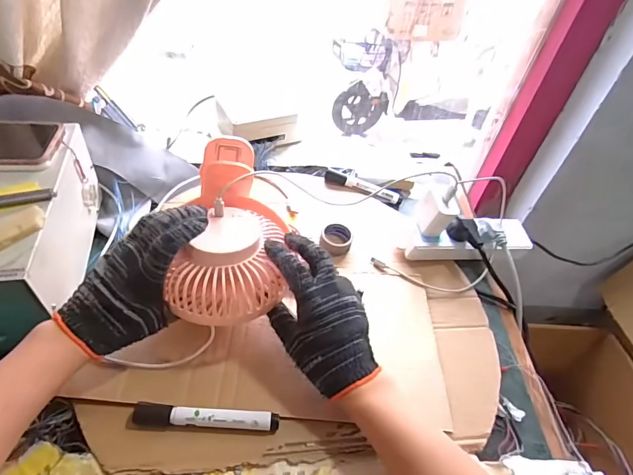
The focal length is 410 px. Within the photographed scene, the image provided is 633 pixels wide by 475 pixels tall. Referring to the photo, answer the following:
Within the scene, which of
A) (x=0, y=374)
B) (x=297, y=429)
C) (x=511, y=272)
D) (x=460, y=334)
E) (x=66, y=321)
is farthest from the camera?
(x=511, y=272)

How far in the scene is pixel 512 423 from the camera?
442mm

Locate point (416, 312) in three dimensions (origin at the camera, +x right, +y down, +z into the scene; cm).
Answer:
(12.1, 9.1, 50.5)

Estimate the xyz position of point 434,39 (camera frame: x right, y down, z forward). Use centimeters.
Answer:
(65.0, -110.0, 230.3)

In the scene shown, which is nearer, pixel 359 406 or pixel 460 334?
pixel 359 406

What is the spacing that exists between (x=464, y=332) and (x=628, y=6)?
2.019 ft

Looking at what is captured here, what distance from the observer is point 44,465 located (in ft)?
1.120

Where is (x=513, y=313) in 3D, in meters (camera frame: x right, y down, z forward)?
(0.257, 0.100, 0.547)

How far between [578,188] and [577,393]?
60.3cm

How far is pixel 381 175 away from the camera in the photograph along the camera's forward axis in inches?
27.72

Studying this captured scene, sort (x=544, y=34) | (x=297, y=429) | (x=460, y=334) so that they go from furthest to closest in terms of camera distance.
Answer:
1. (x=544, y=34)
2. (x=460, y=334)
3. (x=297, y=429)

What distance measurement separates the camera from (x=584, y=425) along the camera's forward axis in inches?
45.35

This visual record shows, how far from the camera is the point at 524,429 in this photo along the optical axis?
439mm

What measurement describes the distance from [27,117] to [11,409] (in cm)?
45.4

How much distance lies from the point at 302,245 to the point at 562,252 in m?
0.936

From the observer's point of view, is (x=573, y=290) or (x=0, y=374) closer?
(x=0, y=374)

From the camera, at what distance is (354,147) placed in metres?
0.722

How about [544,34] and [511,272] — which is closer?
[511,272]

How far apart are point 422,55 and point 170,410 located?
8.091ft

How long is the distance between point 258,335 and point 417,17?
7.325 ft

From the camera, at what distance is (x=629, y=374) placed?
1066 mm

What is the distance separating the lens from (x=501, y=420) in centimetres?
44.3

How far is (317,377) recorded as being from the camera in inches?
14.97
